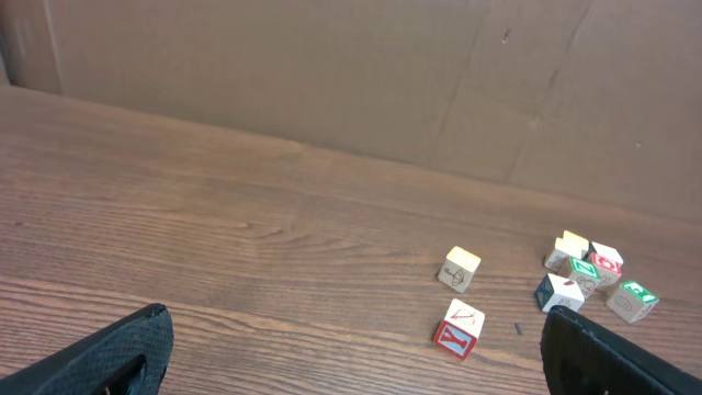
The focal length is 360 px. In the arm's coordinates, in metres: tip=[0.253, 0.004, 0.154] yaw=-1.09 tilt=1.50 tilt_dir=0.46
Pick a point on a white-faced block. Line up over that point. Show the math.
White-faced block: at (632, 301)
Where the gripper would land: below the picture
Error right in the picture: about 0.339 m
Error up in the picture: about 0.206 m
Picture right, in the arm's axes = (cos(yaw), sin(yaw)) = (cos(-1.09), sin(-1.09)) = (0.462, -0.887)
Picture up, in the arm's axes = (-sin(yaw), cos(yaw)) = (0.887, 0.462)
Move = error right * picture right + error up * picture up = 0.339 * (0.462, -0.887) + 0.206 * (0.887, 0.462) = (0.339, -0.206) m
New position = tip + move = (0.253, 0.004) + (0.339, -0.206) = (0.592, -0.202) m
Distance to move = sqrt(0.339^2 + (-0.206)^2) = 0.397 m
Already lined up (within 0.02 m)? 0.397 >= 0.02, so no
